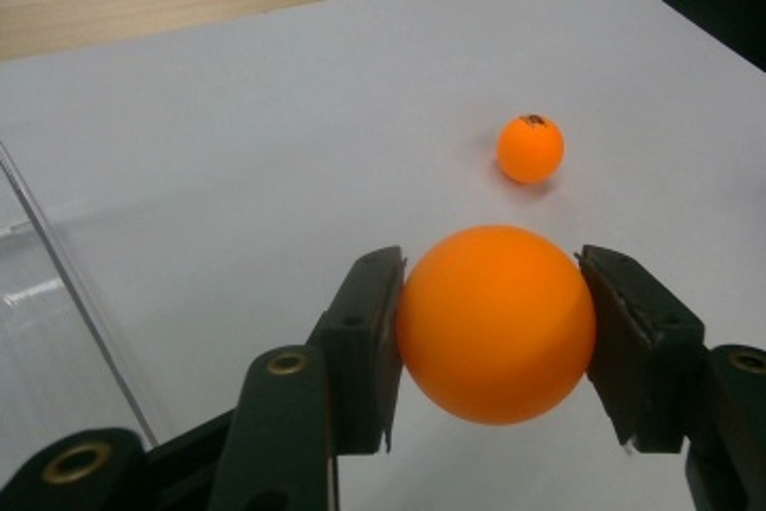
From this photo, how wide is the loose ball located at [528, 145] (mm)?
39 mm
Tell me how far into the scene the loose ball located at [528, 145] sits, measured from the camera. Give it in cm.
26.1 cm
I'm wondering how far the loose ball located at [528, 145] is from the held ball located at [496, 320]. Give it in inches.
8.2 in
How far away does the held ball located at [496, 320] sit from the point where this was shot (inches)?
2.7 in
